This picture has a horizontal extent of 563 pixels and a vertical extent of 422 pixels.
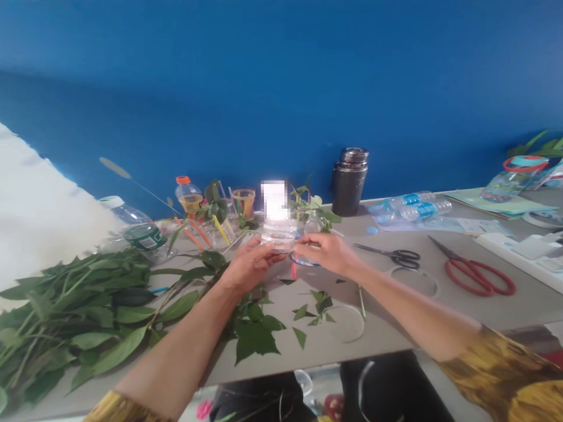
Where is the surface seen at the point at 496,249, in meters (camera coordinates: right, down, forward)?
(0.491, 0.116, 0.400)

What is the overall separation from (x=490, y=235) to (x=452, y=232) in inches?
2.75

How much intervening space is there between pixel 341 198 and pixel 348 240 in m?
0.171

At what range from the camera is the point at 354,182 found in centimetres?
49.6

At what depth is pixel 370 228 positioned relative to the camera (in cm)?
52.5

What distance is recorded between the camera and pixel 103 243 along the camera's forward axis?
19.30 inches

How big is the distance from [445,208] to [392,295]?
1.471ft

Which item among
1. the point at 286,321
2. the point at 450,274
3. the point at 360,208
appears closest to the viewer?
the point at 286,321

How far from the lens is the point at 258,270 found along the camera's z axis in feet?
1.157

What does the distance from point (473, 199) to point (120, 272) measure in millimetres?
1054

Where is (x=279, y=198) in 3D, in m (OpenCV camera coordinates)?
(-0.005, -0.050, 0.560)

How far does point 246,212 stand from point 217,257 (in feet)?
0.612

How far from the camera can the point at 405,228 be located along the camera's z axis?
51.1 centimetres

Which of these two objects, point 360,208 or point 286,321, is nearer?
point 286,321

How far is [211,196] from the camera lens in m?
0.431

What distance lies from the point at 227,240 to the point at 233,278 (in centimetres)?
19.6

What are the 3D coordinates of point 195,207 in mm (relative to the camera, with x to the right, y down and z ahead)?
(-242, -13, 535)

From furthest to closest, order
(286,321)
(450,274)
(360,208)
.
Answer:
(360,208), (450,274), (286,321)

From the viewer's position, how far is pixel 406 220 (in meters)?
0.545

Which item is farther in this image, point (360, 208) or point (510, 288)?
point (360, 208)

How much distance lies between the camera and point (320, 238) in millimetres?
328

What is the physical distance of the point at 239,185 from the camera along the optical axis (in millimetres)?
530
